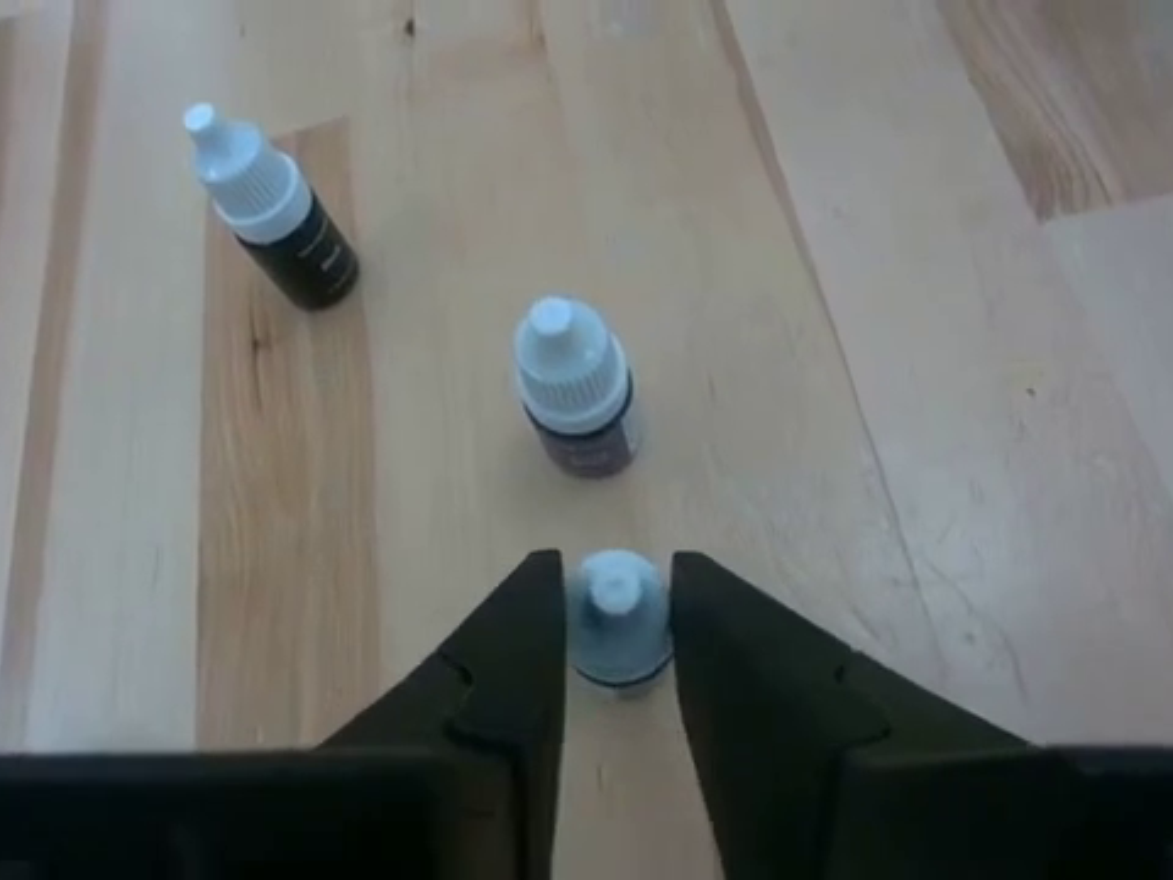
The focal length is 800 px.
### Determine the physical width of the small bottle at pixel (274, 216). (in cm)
1.7 centimetres

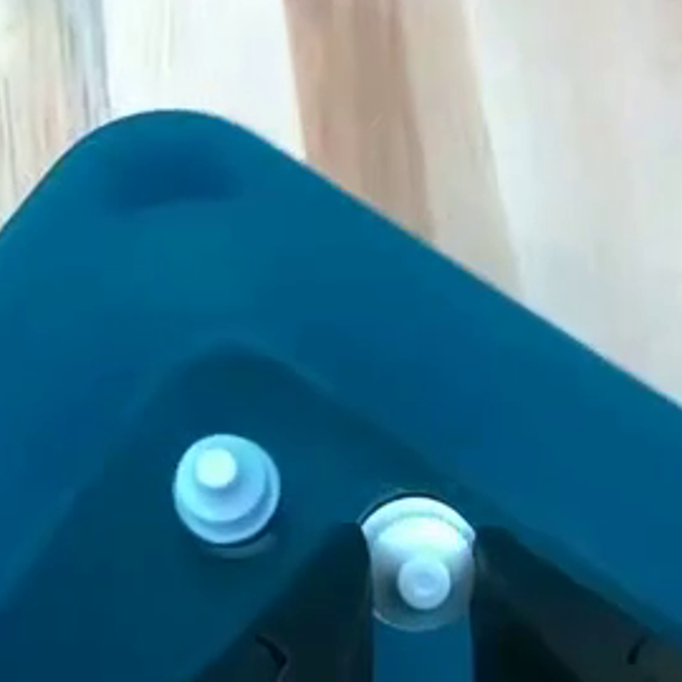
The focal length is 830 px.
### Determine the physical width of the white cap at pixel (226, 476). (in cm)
1.7 centimetres

